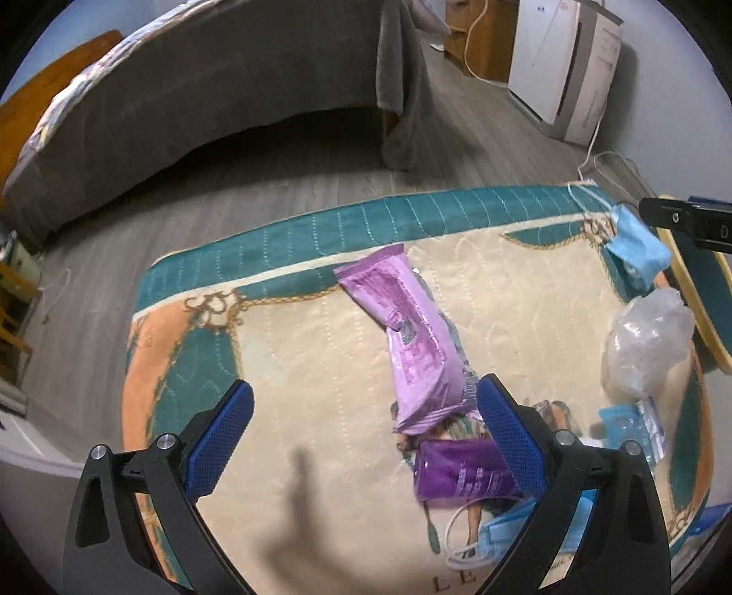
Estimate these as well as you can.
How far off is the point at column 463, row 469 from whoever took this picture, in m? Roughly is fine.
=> 0.11 m
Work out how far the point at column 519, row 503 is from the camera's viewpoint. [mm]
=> 113 mm
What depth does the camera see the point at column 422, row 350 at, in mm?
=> 142 mm
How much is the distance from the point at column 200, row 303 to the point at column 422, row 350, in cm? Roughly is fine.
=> 16 cm
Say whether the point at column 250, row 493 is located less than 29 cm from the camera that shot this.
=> yes
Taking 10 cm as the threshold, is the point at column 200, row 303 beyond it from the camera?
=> yes
